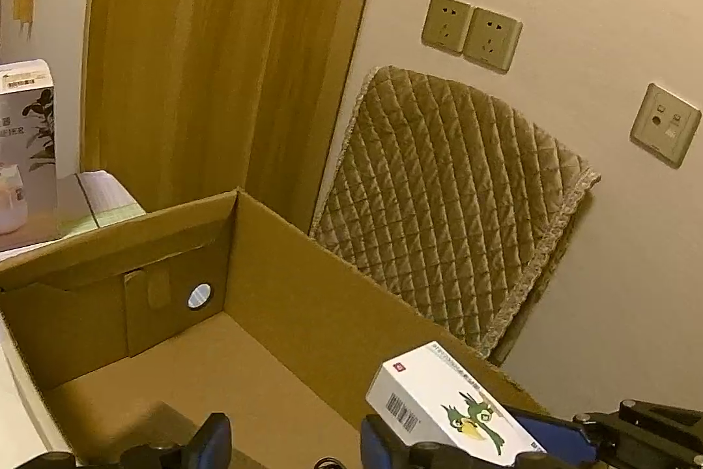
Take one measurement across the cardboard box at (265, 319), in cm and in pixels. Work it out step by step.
Real size ≈ 17.8 cm
Edge pixels: (247, 454), (279, 217)
Size in the image = √((279 − 247)² + (454 − 217)²) = 239 px
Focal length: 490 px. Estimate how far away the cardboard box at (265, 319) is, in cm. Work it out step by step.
Depth = focal length × real size / size in the image = 490 × 17.8 / 239 = 36.5 cm
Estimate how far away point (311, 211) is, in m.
1.019
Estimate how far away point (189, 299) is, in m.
0.411
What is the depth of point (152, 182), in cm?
71.2
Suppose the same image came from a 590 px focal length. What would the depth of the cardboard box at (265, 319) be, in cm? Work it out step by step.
Depth = focal length × real size / size in the image = 590 × 17.8 / 239 = 43.9 cm
